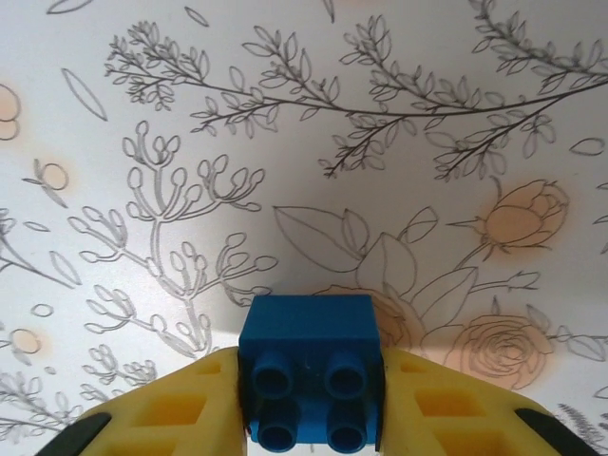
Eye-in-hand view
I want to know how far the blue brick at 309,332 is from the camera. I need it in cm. About 8 centimeters.
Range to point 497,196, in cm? That's 9 centimeters.
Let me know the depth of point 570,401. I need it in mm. 105 millimeters or so.
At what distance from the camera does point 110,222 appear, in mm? Its depth is about 97 millimeters.
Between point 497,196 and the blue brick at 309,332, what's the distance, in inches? The distance is about 2 inches.
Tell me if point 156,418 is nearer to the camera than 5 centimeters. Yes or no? No.
